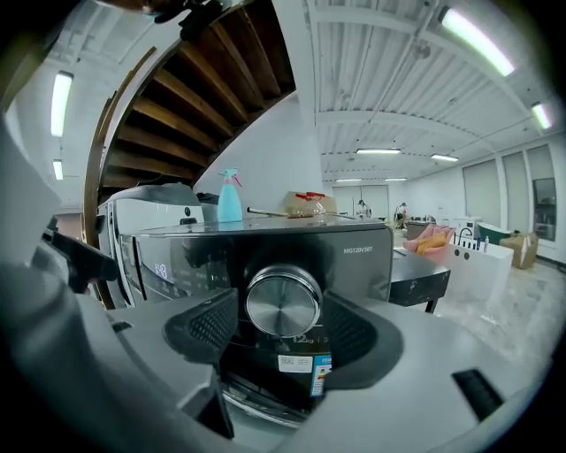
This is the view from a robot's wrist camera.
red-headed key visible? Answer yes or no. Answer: no
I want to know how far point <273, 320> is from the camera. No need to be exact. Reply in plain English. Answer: The depth is 9 cm.
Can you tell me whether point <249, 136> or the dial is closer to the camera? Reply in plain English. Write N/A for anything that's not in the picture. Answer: The dial, by the look of it.
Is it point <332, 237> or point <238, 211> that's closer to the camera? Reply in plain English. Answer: I'd say point <332, 237>.
